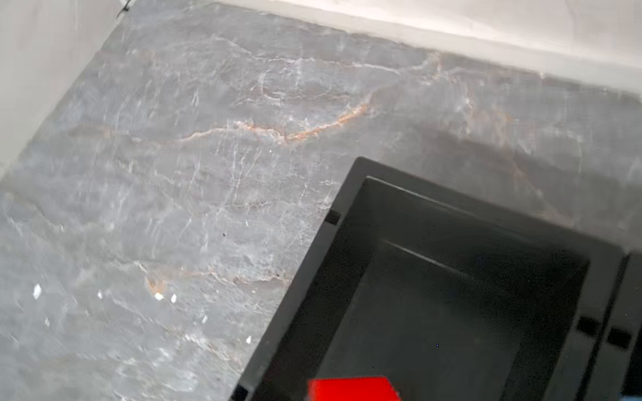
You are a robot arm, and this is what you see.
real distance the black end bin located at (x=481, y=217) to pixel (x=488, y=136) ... 0.13 meters
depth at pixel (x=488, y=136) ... 0.27 meters
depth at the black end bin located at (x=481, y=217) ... 0.17 meters
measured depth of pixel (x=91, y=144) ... 0.38 meters
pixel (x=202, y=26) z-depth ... 0.42 meters
